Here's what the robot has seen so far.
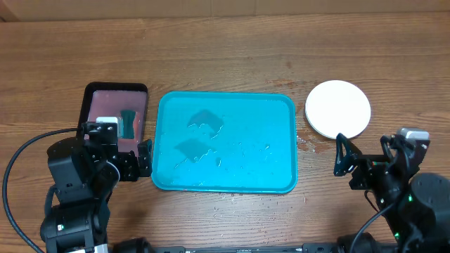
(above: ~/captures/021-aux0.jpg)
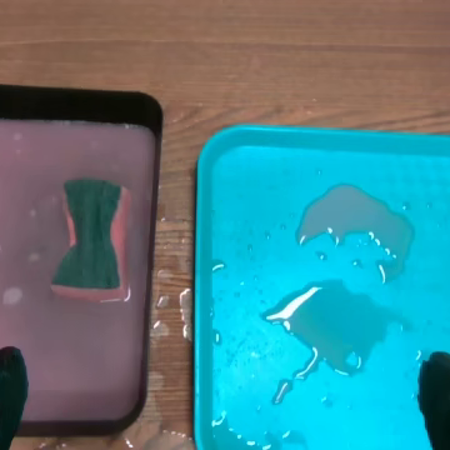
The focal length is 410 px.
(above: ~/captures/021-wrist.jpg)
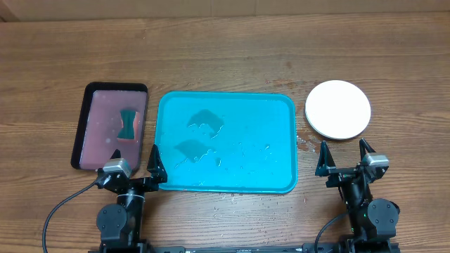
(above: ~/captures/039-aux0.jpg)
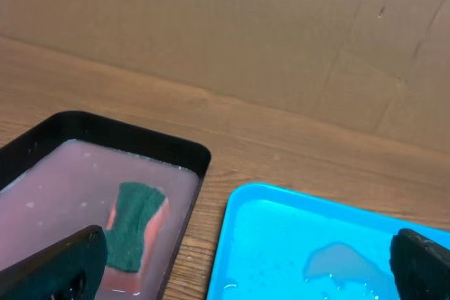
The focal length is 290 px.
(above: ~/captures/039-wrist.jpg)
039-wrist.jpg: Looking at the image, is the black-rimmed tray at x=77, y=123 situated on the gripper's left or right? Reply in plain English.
Aligning the TCP with the black-rimmed tray at x=77, y=123 requires a shift to the left.
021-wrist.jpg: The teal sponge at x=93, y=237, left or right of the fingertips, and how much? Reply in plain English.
The sideways correction needed to align the end effector with the teal sponge at x=93, y=237 is 97 mm to the left.
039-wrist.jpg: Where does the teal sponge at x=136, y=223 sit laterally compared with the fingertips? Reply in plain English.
I need to move sideways to line up with the teal sponge at x=136, y=223, and the move is 95 mm to the left.
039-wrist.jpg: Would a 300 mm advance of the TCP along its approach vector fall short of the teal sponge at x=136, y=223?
no
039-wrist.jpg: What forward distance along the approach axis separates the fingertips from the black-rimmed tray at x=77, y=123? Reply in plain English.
The along-axis distance from the fingertips to the black-rimmed tray at x=77, y=123 works out to 250 mm.
